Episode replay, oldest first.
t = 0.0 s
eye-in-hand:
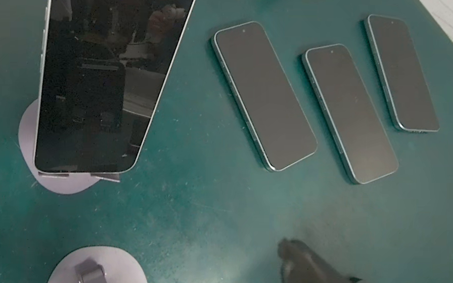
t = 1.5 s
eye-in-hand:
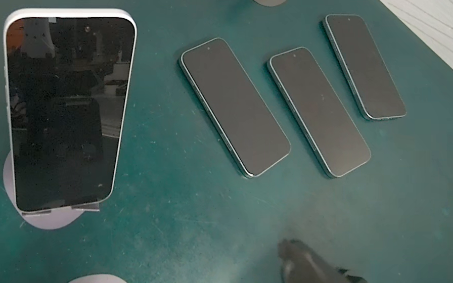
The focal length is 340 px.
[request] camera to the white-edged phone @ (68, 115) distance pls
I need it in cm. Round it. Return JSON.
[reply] {"answer_cm": 19}
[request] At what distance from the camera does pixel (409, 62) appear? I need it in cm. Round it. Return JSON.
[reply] {"answer_cm": 59}
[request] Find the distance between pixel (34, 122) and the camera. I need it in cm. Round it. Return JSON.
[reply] {"answer_cm": 18}
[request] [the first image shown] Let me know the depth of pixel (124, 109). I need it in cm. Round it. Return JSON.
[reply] {"answer_cm": 19}
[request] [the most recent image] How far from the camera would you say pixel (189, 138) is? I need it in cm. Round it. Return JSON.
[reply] {"answer_cm": 37}
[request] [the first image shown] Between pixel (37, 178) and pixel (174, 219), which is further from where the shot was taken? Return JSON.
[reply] {"answer": "pixel (174, 219)"}
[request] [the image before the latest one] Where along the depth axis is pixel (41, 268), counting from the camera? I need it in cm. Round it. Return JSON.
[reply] {"answer_cm": 24}
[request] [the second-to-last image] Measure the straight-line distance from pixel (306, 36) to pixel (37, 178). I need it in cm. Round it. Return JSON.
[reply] {"answer_cm": 35}
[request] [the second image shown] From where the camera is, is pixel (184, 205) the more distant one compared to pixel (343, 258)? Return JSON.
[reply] {"answer": false}
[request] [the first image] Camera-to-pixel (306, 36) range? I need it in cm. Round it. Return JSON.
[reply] {"answer_cm": 45}
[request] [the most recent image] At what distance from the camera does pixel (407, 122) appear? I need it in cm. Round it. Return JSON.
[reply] {"answer_cm": 54}
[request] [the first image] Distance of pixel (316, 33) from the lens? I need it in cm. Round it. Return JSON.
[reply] {"answer_cm": 46}
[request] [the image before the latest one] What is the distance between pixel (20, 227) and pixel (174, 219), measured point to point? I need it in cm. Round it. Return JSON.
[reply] {"answer_cm": 13}
